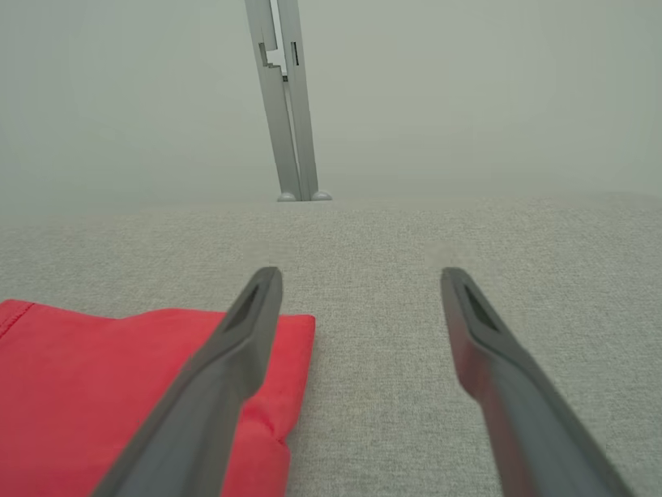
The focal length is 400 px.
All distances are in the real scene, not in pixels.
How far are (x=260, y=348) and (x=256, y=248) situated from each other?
0.953 ft

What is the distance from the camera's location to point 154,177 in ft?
2.571

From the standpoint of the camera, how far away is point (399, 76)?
0.635 meters

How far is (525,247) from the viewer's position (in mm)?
346

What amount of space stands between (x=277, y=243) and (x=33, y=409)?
0.219 m

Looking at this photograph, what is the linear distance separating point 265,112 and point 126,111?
25.1cm

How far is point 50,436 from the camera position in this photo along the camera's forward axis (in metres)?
0.192

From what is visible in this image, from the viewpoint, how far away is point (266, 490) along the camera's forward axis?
0.173 meters

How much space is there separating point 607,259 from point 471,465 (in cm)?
22.5

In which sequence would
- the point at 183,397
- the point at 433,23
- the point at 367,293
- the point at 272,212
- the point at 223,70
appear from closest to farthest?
1. the point at 183,397
2. the point at 367,293
3. the point at 272,212
4. the point at 433,23
5. the point at 223,70

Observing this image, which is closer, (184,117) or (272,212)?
(272,212)

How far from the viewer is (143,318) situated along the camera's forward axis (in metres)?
0.260

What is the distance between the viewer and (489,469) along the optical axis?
197 mm

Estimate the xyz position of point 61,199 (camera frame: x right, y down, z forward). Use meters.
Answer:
(-0.555, -0.102, 0.836)

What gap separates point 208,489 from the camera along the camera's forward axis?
2.53 inches

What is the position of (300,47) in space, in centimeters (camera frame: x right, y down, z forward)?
(-4.8, -31.7, 63.0)

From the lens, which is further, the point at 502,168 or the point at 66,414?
the point at 502,168

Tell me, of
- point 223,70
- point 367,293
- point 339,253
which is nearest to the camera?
point 367,293

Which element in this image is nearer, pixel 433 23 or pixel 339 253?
pixel 339 253

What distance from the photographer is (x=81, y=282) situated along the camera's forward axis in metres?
0.351

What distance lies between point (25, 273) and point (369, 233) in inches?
12.62

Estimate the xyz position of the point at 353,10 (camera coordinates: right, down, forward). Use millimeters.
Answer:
(34, -356, 591)

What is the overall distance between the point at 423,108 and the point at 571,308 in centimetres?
46.8
